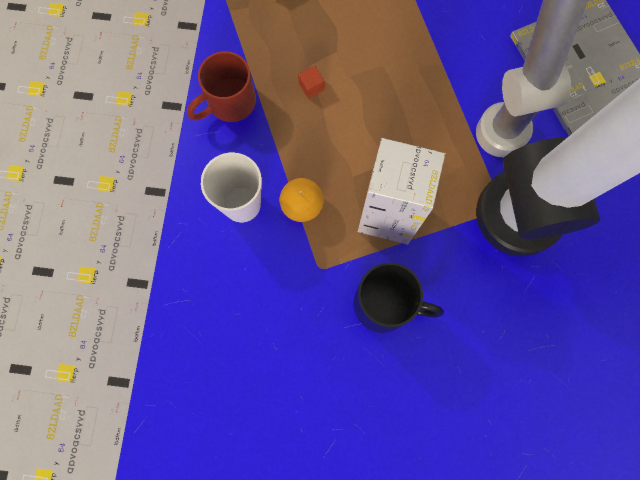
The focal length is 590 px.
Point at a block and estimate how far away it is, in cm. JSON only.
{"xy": [311, 81], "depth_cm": 87.7}
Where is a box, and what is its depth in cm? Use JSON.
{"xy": [400, 191], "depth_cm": 66.5}
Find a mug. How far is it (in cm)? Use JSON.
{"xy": [224, 82], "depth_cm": 90.6}
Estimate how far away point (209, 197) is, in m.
0.772
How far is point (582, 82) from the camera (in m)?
0.897
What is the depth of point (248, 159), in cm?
76.9
